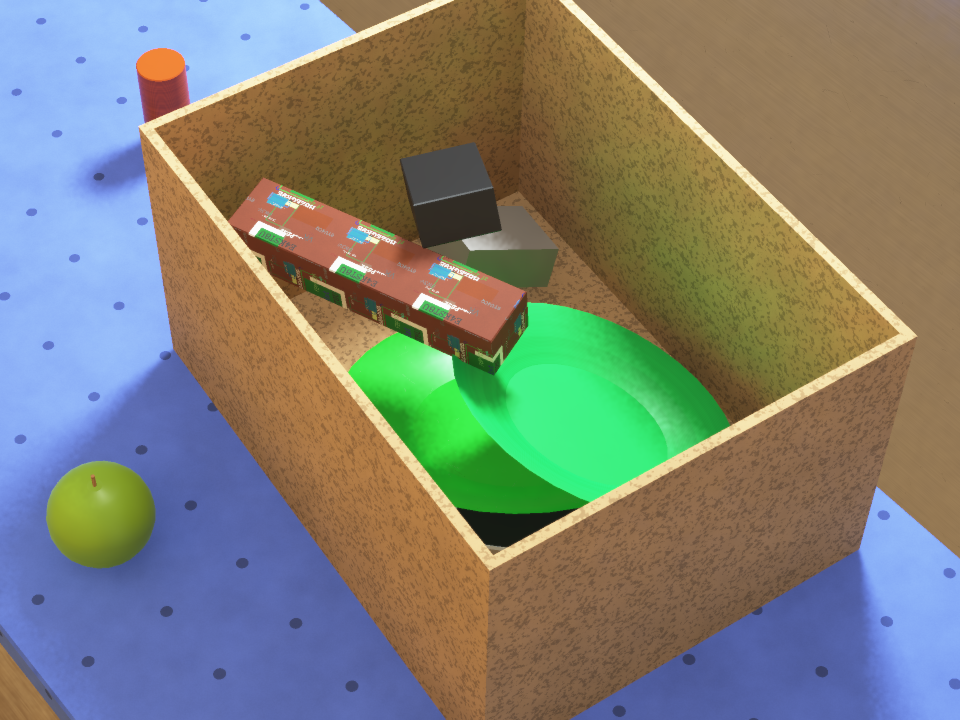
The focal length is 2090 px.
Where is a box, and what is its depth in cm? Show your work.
Pixel: (382, 276)
Opposite edges: (236, 210), (519, 338)
Span in the image = √((519 - 236)² + (338 - 210)²) = 311 px
Real span ≈ 20.3 cm
Distance from the camera = focal length · real span / span in the image = 2090 · 20.3 / 311 = 136.4 cm
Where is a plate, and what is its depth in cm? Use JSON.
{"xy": [588, 402], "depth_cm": 136.0}
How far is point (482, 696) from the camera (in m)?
1.22
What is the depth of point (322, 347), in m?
1.21
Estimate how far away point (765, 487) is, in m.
1.24
